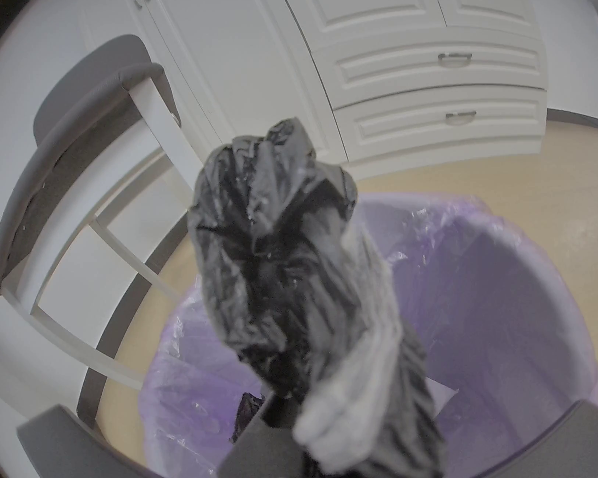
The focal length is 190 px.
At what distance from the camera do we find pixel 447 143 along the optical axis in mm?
496

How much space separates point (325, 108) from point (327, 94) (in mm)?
42

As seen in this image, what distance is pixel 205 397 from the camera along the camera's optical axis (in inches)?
3.85

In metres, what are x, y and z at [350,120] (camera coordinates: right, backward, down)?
(0.152, -0.530, -0.370)

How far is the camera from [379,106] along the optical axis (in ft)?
1.57

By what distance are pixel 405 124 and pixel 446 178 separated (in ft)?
0.69

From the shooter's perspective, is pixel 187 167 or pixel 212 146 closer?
pixel 187 167

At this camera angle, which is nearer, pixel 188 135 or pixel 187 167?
pixel 187 167

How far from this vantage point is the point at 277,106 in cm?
54.1

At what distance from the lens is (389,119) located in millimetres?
497

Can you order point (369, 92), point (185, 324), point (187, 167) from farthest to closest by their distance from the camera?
point (369, 92), point (187, 167), point (185, 324)

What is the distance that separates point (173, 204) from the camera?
3.409 feet

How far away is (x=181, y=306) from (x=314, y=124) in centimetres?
61.7

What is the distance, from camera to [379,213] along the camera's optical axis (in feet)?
0.40

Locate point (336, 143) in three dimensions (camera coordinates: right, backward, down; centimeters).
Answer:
(12.0, -59.0, -31.8)

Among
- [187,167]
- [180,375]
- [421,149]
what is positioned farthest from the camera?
[421,149]

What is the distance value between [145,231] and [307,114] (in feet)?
3.10

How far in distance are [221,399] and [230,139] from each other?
0.73m

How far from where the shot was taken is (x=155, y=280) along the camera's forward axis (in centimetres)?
52.2

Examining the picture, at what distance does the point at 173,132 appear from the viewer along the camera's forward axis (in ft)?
0.53

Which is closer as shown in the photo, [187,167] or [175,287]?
[187,167]

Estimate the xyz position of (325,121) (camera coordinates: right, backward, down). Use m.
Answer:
(0.075, -0.548, -0.372)

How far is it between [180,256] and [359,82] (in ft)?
3.39
